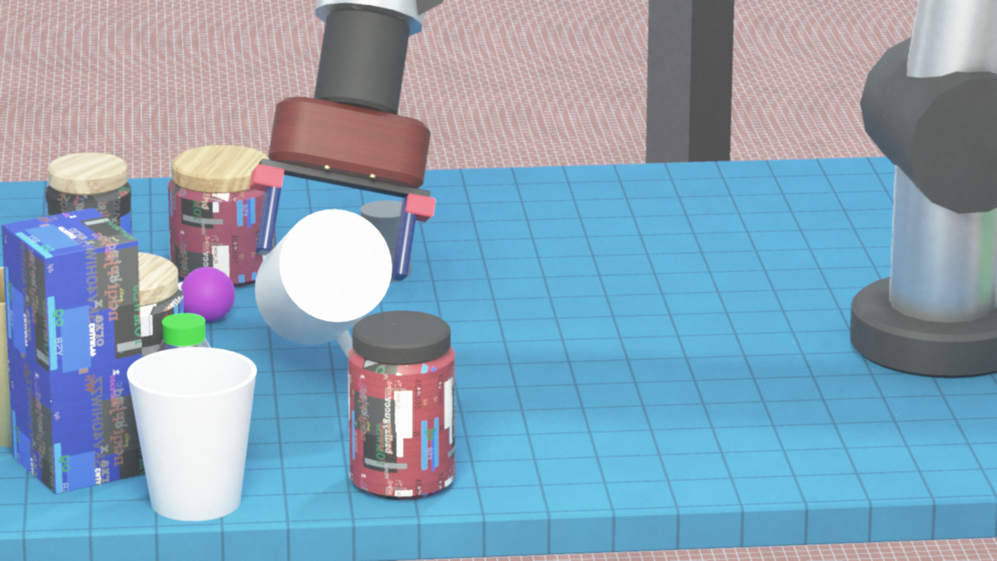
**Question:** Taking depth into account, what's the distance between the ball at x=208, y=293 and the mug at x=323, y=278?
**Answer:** 0.23 metres

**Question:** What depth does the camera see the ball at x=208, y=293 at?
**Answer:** 2.82 metres

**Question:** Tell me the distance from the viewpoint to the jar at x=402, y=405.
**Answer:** 2.50 metres

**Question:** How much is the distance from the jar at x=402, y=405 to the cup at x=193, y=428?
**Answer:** 0.14 metres

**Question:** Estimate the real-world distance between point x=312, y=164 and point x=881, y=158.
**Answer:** 0.72 metres

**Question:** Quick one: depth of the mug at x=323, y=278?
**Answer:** 2.61 metres

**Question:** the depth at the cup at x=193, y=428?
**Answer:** 2.47 metres

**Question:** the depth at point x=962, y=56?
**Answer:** 2.68 metres

